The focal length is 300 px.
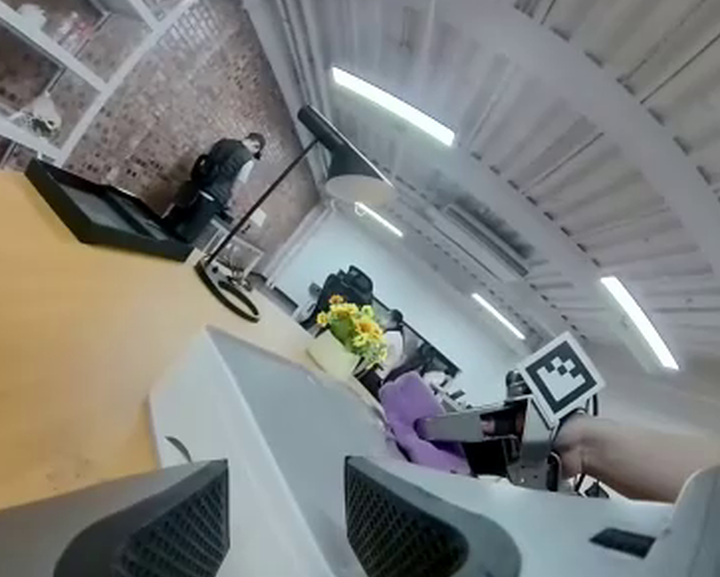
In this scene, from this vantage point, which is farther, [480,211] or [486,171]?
[480,211]

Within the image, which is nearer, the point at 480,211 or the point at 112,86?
the point at 112,86

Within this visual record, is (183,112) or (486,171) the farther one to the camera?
(486,171)

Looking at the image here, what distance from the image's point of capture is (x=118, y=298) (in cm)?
28.0

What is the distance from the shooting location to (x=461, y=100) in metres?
2.566

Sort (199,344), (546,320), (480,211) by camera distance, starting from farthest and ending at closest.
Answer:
(546,320)
(480,211)
(199,344)

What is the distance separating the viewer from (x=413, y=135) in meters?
3.277

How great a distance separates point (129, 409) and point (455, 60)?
298.1cm

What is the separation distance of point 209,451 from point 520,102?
2932mm

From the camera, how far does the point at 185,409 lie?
6.54 inches

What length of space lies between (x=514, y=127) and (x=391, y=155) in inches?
79.76

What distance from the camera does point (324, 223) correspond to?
225.34 inches

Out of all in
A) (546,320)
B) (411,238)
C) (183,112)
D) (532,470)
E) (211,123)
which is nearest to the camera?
(532,470)

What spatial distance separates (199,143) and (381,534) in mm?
3379

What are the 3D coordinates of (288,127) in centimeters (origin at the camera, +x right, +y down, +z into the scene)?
(-91.3, -225.9, 384.5)

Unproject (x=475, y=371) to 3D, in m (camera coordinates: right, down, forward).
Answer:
(2.063, 1.438, 5.224)

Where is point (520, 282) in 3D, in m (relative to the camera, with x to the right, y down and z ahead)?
(2.606, -0.110, 4.788)

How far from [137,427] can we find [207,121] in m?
3.211

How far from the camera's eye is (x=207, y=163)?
7.648 ft

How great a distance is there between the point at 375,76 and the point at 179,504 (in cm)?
371.2

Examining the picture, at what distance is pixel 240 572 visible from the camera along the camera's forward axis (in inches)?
3.89

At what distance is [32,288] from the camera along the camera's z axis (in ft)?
0.561

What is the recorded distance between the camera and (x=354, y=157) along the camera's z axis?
24.38 inches
